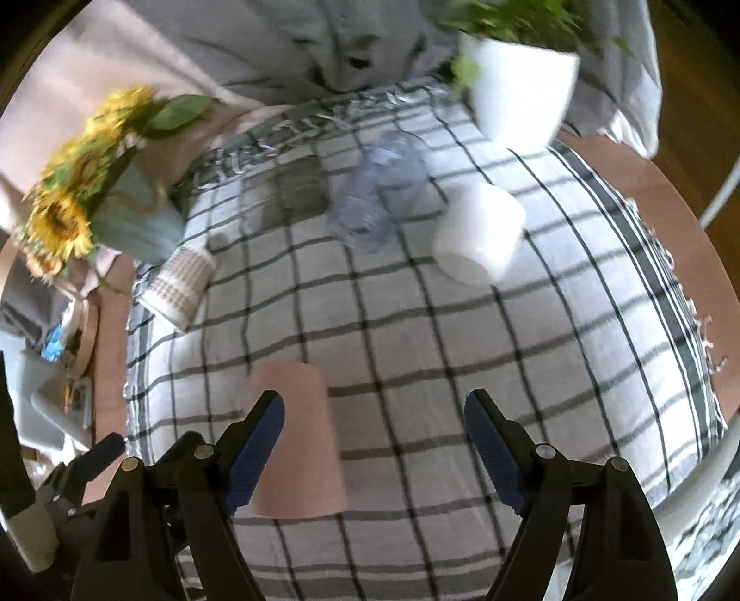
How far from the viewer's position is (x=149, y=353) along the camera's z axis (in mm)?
291

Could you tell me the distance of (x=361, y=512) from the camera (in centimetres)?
18.4

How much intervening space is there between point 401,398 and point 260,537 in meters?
0.188

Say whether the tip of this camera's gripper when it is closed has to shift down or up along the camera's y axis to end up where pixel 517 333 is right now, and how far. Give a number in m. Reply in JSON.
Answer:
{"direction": "up", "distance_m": 0.024}

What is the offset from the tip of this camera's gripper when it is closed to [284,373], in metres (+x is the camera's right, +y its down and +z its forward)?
(-0.065, 0.004, 0.065)

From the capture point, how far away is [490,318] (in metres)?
0.220

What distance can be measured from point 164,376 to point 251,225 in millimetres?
217

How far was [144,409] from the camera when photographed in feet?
0.860

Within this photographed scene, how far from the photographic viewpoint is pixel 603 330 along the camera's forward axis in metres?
0.190

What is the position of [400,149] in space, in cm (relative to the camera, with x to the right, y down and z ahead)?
(2.4, -15.5, 22.9)

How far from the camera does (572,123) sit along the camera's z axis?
0.886ft

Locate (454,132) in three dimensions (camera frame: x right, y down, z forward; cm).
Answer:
(10.8, -25.0, 31.5)

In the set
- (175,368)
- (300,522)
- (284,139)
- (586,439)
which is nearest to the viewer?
(586,439)

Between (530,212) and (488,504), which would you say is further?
(530,212)

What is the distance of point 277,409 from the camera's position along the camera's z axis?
103 mm

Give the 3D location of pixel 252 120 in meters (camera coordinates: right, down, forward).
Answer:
(-0.199, -0.324, 0.353)

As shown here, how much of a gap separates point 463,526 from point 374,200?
0.871 feet

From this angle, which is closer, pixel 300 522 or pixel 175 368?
pixel 300 522

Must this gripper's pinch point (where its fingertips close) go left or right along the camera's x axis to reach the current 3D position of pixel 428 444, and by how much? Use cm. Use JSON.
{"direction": "right", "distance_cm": 3.9}

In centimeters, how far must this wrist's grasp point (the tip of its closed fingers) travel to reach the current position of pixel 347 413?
9.9

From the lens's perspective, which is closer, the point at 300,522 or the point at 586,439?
the point at 586,439

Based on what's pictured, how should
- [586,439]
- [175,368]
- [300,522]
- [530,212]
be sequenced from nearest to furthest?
[586,439] → [300,522] → [530,212] → [175,368]

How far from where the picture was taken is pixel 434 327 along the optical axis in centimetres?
22.7

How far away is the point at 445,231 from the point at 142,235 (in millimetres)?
395

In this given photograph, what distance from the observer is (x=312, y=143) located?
0.360m

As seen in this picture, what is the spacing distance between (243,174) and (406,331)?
0.364 meters

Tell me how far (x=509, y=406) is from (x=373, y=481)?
0.119 metres
